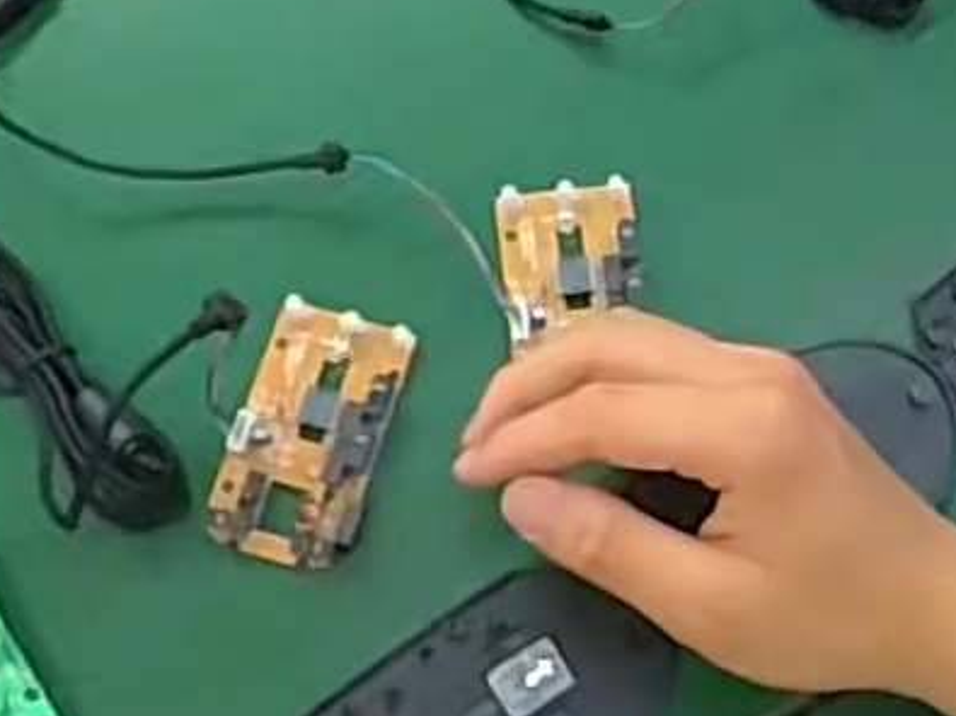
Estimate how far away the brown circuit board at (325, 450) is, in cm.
47.7
